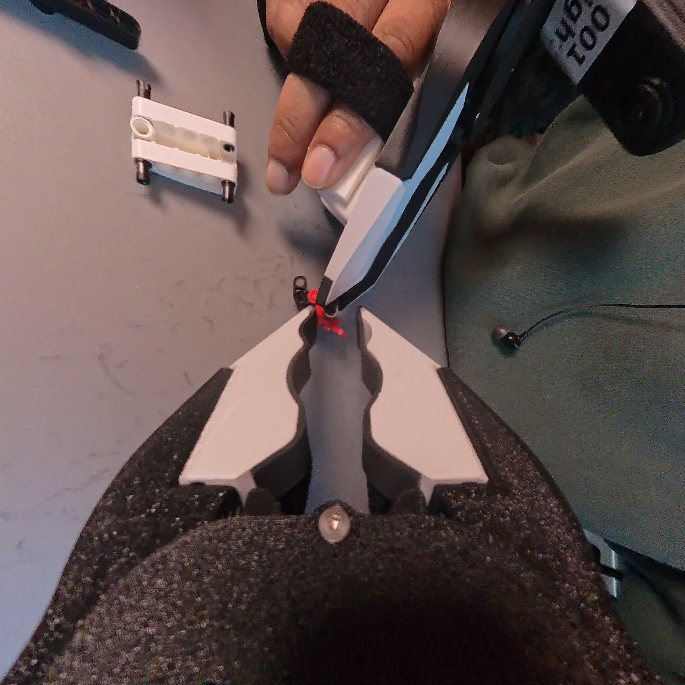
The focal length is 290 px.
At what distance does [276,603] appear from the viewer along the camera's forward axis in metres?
0.04

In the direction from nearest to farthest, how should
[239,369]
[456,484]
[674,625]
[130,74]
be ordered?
[456,484]
[239,369]
[130,74]
[674,625]

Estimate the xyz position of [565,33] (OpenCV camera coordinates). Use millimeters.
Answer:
(98, -135, 126)

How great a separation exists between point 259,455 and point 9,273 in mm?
110

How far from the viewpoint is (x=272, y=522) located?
0.172 feet

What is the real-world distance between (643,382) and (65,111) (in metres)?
0.33

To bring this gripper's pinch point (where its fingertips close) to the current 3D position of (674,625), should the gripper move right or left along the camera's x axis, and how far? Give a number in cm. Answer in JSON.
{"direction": "right", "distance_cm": 23.6}

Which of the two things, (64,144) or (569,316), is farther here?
(569,316)

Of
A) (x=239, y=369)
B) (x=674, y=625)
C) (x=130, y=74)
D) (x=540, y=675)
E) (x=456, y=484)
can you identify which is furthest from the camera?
(x=674, y=625)

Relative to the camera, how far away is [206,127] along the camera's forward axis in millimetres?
124

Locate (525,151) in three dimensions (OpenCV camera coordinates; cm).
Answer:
(18.7, -19.6, 29.4)

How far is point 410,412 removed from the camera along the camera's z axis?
80mm

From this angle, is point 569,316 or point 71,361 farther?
point 569,316

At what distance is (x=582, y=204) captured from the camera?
205 mm

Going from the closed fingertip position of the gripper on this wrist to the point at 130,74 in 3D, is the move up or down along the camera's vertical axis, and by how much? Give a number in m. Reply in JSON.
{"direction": "up", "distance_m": 0.097}

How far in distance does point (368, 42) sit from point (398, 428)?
0.12 metres

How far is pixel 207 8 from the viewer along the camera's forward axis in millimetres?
138

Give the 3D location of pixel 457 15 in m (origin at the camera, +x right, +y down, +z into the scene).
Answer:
(0.037, -0.104, 0.091)

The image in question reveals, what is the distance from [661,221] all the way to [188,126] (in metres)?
0.27

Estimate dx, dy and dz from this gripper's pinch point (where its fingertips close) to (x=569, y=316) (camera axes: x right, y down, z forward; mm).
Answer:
(168, -4, 60)

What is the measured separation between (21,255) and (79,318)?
0.03m

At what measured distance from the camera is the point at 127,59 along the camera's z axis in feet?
0.39

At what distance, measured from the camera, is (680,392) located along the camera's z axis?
175 mm

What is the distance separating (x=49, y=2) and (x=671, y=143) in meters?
0.24

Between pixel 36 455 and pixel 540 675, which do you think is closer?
pixel 540 675

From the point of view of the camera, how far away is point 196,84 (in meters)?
0.14

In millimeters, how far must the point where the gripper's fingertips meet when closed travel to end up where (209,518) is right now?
111
